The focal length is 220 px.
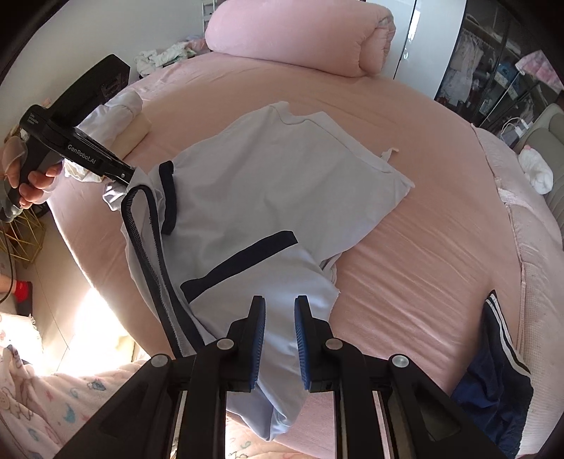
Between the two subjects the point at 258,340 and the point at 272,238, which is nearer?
the point at 258,340

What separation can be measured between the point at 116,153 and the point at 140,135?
7.4 centimetres

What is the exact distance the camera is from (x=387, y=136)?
1.374ft

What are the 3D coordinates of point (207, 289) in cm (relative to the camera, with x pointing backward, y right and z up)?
(-16.8, -6.2, -3.5)

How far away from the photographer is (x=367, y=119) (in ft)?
1.48

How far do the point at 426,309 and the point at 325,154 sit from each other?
273mm

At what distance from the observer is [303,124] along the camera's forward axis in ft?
1.14

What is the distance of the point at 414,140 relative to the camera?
43.6cm

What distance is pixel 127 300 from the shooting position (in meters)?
0.20

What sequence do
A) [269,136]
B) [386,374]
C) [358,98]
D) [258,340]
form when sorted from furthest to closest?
[358,98] > [269,136] > [258,340] > [386,374]

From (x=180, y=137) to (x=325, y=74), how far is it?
0.66 metres

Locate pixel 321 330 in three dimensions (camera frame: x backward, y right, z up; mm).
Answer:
(-84, 16, -35)

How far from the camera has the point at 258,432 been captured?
0.13m

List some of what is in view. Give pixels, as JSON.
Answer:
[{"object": "rolled pink quilt", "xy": [300, 35]}]

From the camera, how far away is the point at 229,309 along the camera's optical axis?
0.16 meters

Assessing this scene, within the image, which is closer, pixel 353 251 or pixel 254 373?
pixel 254 373

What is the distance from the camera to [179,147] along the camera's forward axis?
0.33 m

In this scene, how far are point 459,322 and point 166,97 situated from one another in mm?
850
